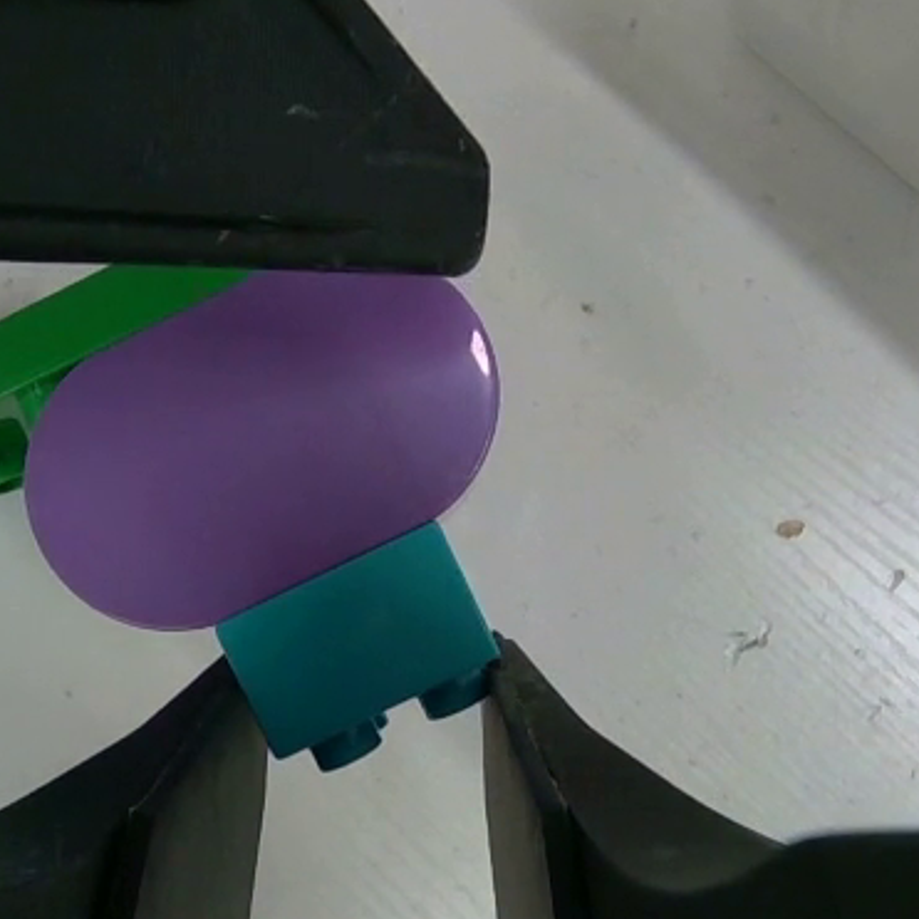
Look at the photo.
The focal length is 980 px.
- More than 4 centimetres wide: is that true of the small teal brick at pixel <387, 630>?
- no
- Before I go further, how long is the small teal brick at pixel <387, 630>?
- about 3.1 centimetres
- Depth reading at the small teal brick at pixel <387, 630>?
- about 12.3 centimetres
